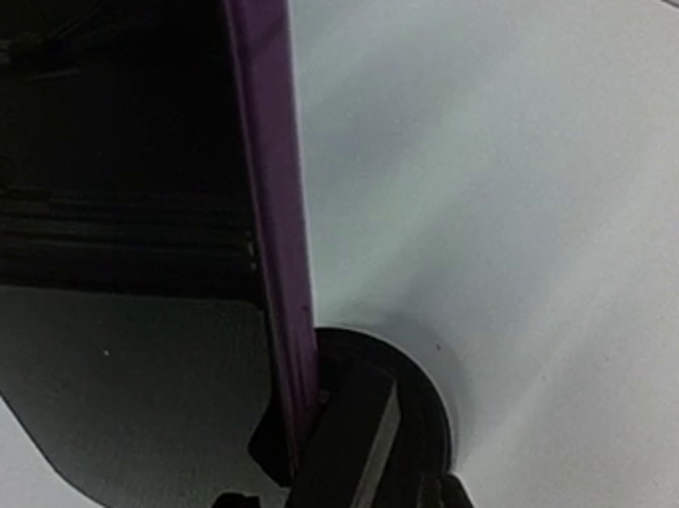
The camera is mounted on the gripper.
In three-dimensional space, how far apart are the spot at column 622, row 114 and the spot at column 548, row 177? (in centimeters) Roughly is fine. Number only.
7
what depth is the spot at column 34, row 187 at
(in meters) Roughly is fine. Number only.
0.07
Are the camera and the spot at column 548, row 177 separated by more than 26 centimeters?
yes
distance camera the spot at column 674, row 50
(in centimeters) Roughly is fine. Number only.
39
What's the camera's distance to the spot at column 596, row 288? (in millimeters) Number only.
316
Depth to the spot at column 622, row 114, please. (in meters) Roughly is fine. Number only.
0.37
